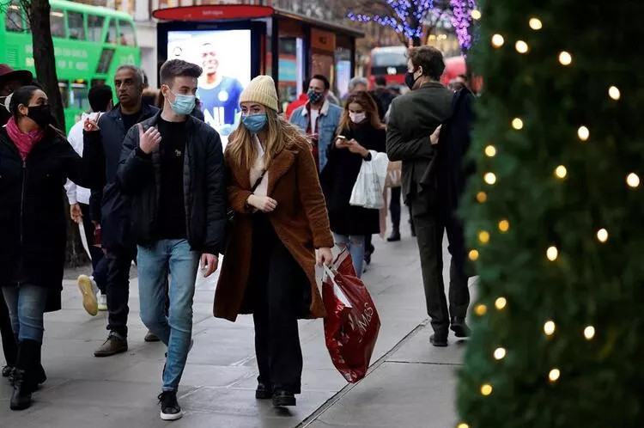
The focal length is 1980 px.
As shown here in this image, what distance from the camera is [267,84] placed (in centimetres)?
1071

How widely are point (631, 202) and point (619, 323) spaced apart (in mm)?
346

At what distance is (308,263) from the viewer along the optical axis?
10.4 m

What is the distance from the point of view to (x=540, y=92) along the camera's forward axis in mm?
5282

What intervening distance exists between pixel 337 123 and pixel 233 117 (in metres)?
5.60

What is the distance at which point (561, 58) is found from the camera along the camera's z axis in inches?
208

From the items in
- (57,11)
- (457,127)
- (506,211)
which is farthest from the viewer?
(57,11)

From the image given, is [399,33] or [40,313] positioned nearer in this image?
[40,313]

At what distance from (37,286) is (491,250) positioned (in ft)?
20.2

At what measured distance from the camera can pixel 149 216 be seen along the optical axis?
34.0 ft

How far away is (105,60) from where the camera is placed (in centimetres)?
4975

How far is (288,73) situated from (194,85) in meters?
18.0

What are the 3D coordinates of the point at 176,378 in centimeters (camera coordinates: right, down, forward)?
(-76, 86, 1031)

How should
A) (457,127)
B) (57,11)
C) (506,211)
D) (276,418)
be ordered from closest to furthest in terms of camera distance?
1. (506,211)
2. (276,418)
3. (457,127)
4. (57,11)

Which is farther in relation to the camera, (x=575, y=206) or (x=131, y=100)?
(x=131, y=100)

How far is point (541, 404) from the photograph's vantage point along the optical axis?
5.49 metres

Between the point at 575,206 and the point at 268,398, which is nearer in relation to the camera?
the point at 575,206

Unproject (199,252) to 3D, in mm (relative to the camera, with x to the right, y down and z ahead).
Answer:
(-643, 201, 10390)

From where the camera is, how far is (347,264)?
36.2 feet

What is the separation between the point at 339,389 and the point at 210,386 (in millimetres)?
794

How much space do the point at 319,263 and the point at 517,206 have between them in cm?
530

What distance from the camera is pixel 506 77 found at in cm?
533

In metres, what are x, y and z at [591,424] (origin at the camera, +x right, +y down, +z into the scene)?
(0.76, 0.59, 5.56)
